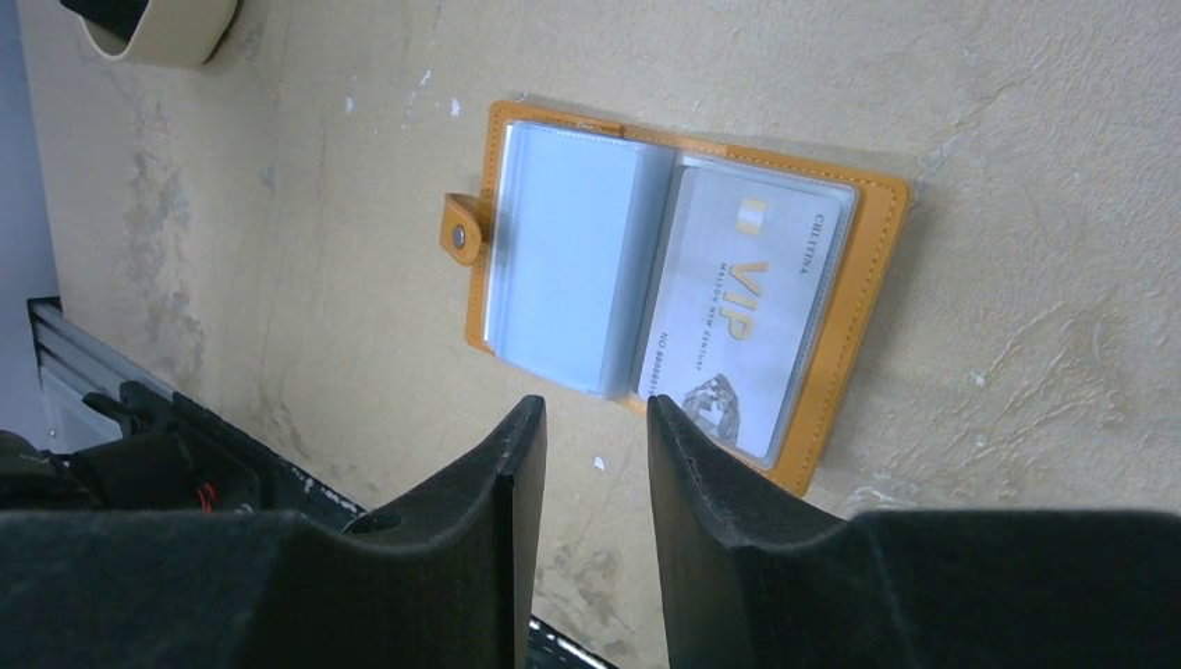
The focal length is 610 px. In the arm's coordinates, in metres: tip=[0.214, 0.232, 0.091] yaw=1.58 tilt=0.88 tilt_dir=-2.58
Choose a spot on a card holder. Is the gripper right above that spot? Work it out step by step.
Card holder: pixel (674, 257)
Where the gripper would land: (706, 358)
Error right in the picture ≈ -0.013 m
Error up in the picture ≈ 0.033 m
Picture right, in the arm's axes = (cos(yaw), sin(yaw)) = (cos(1.58), sin(1.58)) = (-0.009, 1.000)
Picture up, in the arm's axes = (-sin(yaw), cos(yaw)) = (-1.000, -0.009)
Move = error right × picture right + error up × picture up = -0.013 × (-0.009, 1.000) + 0.033 × (-1.000, -0.009) = (-0.033, -0.013) m
Target = tip + move = (0.214, 0.232) + (-0.033, -0.013) = (0.181, 0.219) m
Distance to move = √((-0.033)² + (-0.013)²) = 0.035 m
Lined up (within 0.02 m)? 0.035 ≥ 0.02, so no
